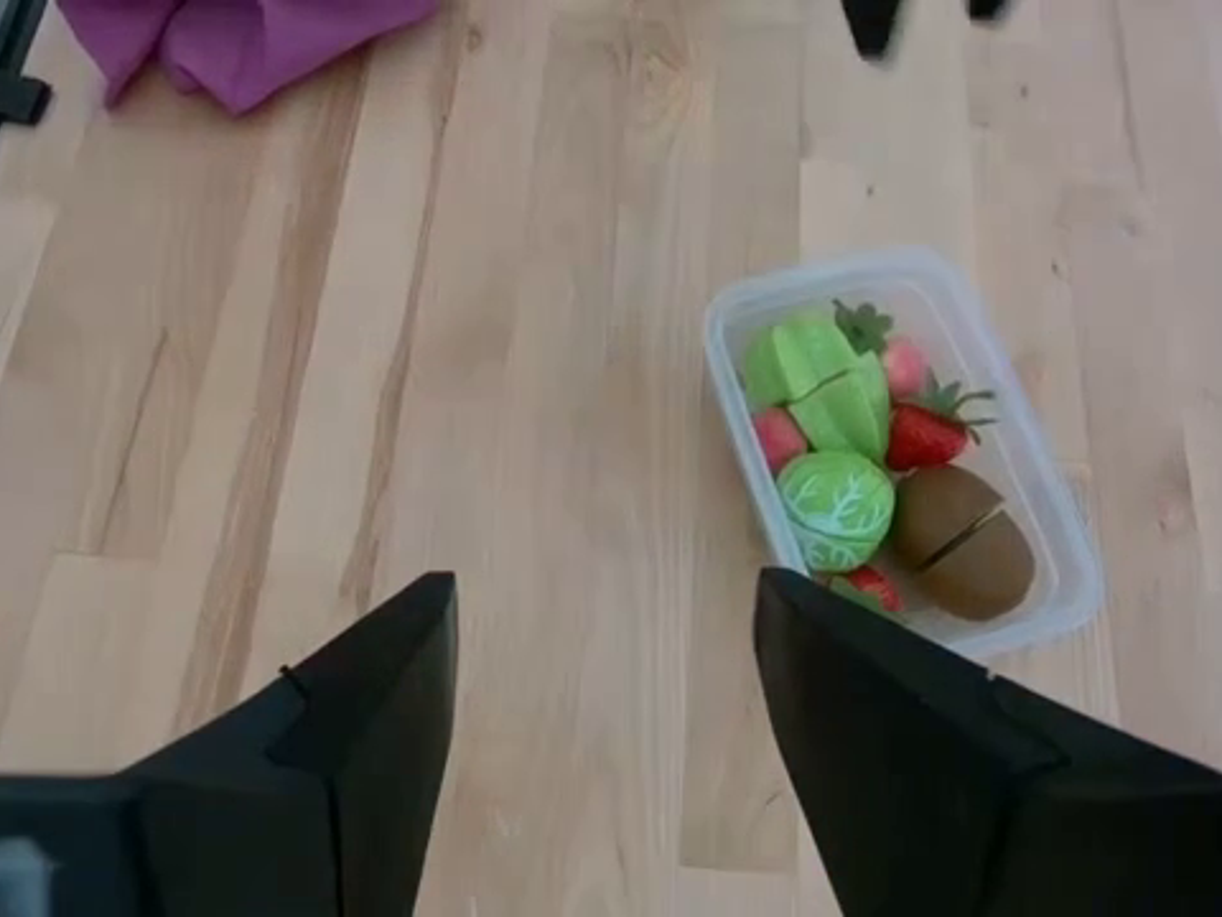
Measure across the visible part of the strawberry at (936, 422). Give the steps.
Physical size ≈ 4.0 cm
Opposite edges: (892, 422), (986, 422)
Size in pixels = 986 − 892 = 94 px
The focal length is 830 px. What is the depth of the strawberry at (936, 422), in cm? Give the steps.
Depth = focal length × physical size ÷ size in pixels = 830 × 4.0 ÷ 94 = 35.3 cm
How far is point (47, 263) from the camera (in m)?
0.401
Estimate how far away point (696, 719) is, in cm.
34.6
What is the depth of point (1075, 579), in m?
0.317
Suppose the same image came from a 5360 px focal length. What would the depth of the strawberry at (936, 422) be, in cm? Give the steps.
Depth = focal length × physical size ÷ size in pixels = 5360 × 4.0 ÷ 94 = 228.1 cm
